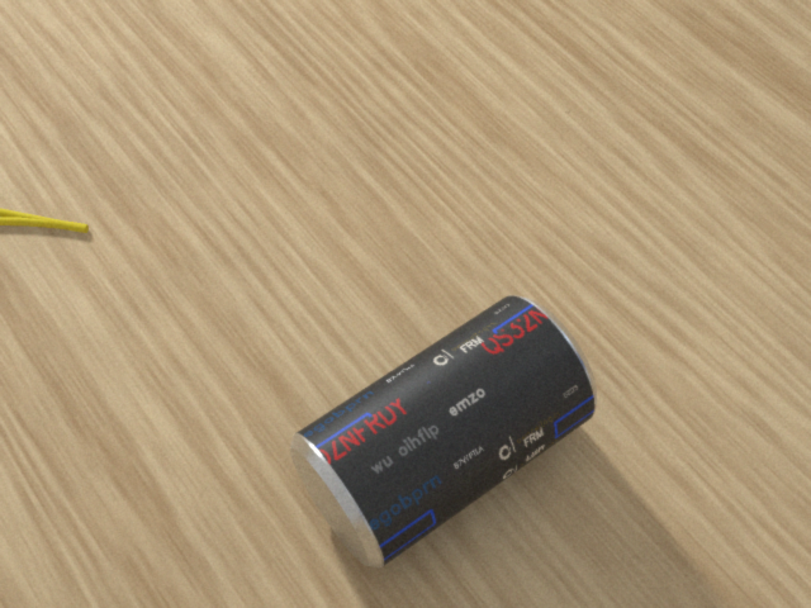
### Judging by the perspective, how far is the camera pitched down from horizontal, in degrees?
57

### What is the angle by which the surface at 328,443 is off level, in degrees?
17

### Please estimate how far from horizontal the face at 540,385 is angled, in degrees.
36

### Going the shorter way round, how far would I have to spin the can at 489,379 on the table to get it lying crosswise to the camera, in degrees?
36

